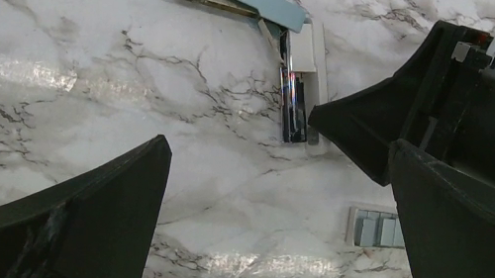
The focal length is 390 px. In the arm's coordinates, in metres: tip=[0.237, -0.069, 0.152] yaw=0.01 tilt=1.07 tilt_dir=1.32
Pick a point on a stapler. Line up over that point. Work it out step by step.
Stapler: pixel (295, 38)
Going straight down, the gripper lands at: (203, 149)
Gap right in the picture ≈ 0.062 m
Gap up in the picture ≈ 0.082 m
Picture right, in the arm's axes = (cos(yaw), sin(yaw)) = (cos(0.01), sin(0.01)) = (1.000, 0.010)
Picture up, in the arm's axes = (-sin(yaw), cos(yaw)) = (-0.010, 1.000)
Move = gap right × picture right + gap up × picture up = 0.062 × (1.000, 0.010) + 0.082 × (-0.010, 1.000) = (0.061, 0.083) m
New position = tip + move = (0.237, -0.069) + (0.061, 0.083) = (0.298, 0.014) m
Length of the move = √(0.061² + 0.083²) = 0.103 m
Lined up before moving (within 0.02 m)? 0.103 ≥ 0.02, so no
